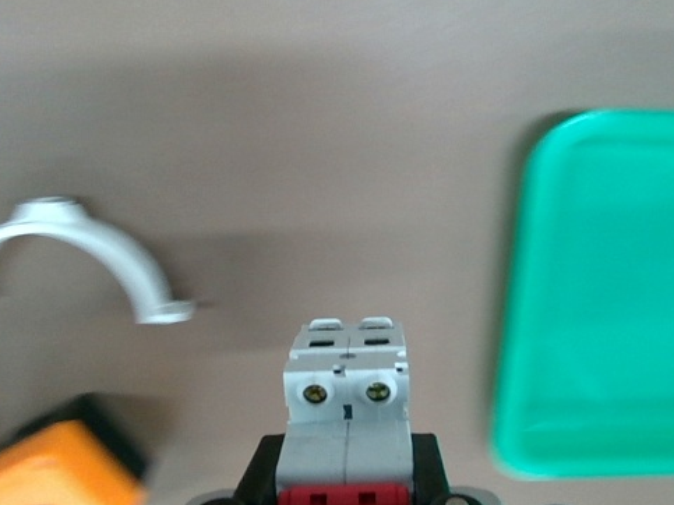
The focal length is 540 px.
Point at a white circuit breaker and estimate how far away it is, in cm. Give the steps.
Location: (345, 490)
Edges: (278, 462), (412, 456)
Size in pixels = sqrt((412 - 278)^2 + (462 - 456)^2) = 134 px
Actual size ≈ 3.5 cm
Depth = focal length * actual size / size in pixels = 540 * 3.5 / 134 = 14.1 cm
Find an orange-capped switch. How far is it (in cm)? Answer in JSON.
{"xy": [56, 480], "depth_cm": 32.2}
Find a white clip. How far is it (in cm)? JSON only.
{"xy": [60, 218], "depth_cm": 31.3}
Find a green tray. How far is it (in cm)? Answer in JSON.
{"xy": [664, 336], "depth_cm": 39.0}
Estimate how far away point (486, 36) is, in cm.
30.6
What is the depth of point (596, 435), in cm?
41.1
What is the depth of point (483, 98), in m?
0.32
